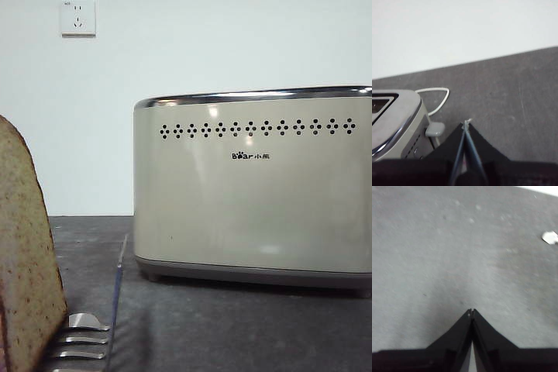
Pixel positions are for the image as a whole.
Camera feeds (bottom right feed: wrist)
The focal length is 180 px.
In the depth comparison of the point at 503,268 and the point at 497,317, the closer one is the point at 497,317.
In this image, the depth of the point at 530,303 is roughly 0.376m.
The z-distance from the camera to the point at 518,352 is 0.055m.
